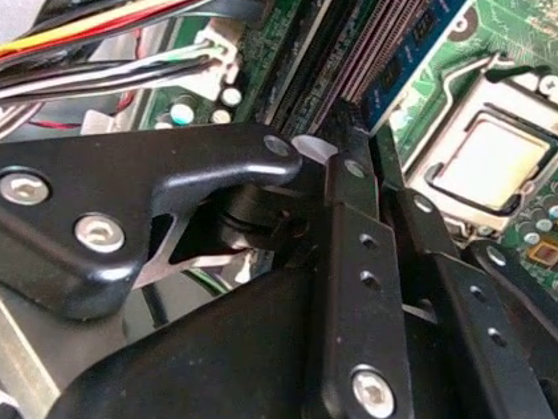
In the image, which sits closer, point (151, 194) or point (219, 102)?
point (151, 194)

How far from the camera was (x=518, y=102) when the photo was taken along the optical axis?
171mm

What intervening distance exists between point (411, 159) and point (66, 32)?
122 millimetres

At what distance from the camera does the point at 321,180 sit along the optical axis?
12.1 centimetres

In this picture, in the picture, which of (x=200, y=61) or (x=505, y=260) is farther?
(x=200, y=61)

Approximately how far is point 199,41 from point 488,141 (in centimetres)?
10.4

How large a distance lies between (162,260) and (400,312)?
4.7 cm

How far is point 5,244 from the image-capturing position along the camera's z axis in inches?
2.69

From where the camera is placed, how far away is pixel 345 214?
0.324 ft

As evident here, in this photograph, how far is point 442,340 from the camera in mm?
88

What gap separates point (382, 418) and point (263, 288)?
28 millimetres

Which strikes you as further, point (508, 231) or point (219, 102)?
point (508, 231)

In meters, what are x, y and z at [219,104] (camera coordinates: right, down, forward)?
(-0.020, -0.035, 0.175)

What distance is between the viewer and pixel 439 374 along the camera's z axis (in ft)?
0.268

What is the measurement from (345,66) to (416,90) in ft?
0.093

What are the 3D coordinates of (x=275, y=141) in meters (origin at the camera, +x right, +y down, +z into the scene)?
(-0.001, -0.015, 0.117)

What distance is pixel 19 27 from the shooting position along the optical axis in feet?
0.619

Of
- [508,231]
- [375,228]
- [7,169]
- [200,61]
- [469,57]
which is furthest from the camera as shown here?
[508,231]

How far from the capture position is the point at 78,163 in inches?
3.25

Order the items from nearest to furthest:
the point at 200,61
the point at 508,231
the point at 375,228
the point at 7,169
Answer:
1. the point at 7,169
2. the point at 375,228
3. the point at 200,61
4. the point at 508,231

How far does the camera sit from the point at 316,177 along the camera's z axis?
122 mm

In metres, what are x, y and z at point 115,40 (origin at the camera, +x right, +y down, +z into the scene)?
(-0.058, -0.060, 0.186)

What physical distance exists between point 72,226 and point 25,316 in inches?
0.49
